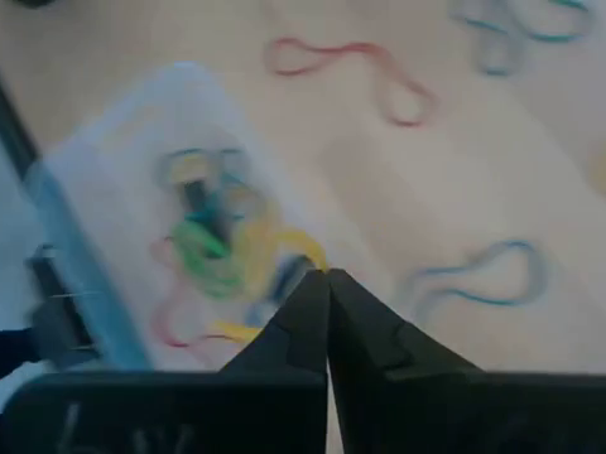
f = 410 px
what depth is the bin @ x=153, y=215 at
Measure in inches. Number only.
=> 12.6
What's the range from the camera to the point at x=434, y=64 in inches? Number only.
=> 11.8
Of the point at x=123, y=411 and the point at x=601, y=312, which one is farther from the camera?
=> point at x=601, y=312
How far back from the lens is the point at x=347, y=76 in inches? Number only.
=> 12.2
Find the depth of the point at x=378, y=394. Measure in inches. Number only.
=> 2.5
Estimate the camera's range to the point at x=479, y=172. Measure in inches. Number only.
=> 11.3
